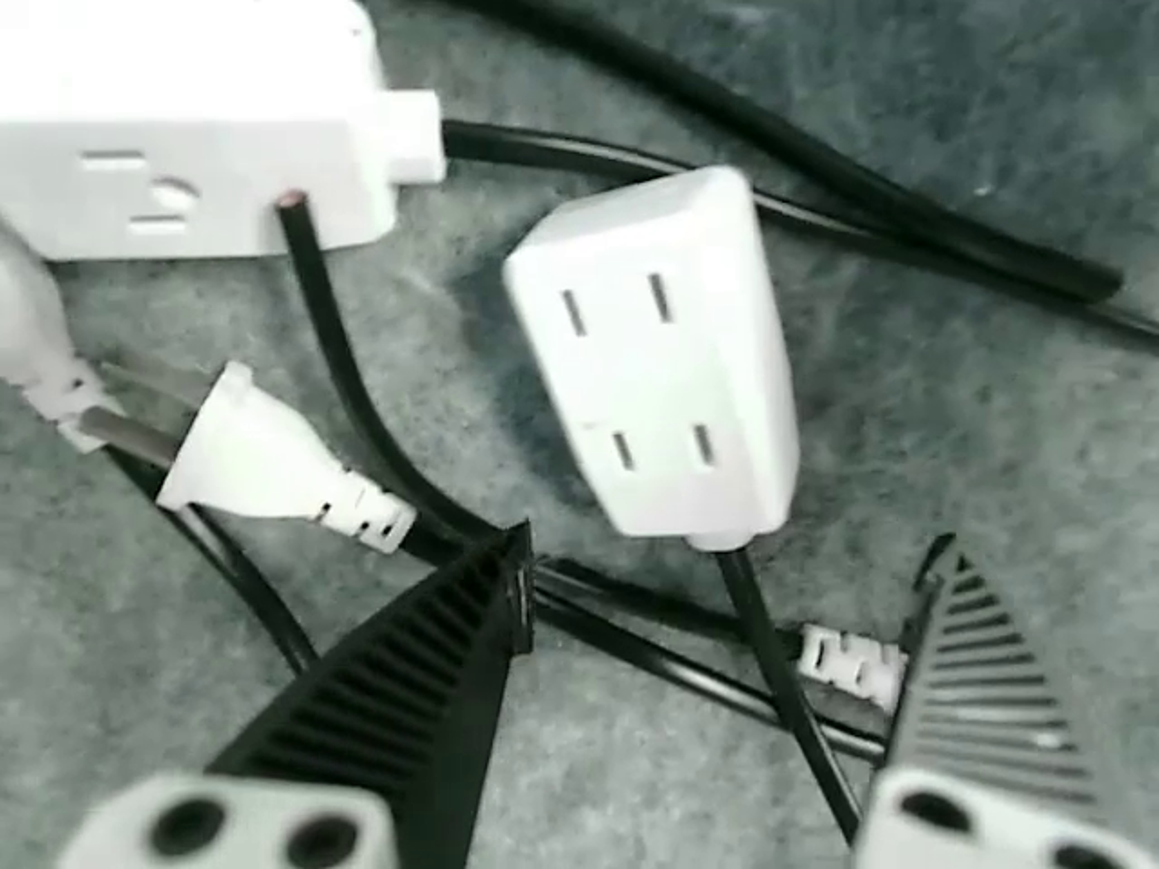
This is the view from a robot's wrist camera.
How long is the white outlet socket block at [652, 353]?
6.0 centimeters, roughly.
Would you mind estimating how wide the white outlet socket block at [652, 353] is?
I'd estimate 3.6 centimeters.
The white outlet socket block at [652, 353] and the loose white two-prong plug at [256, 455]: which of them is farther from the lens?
The loose white two-prong plug is deeper.
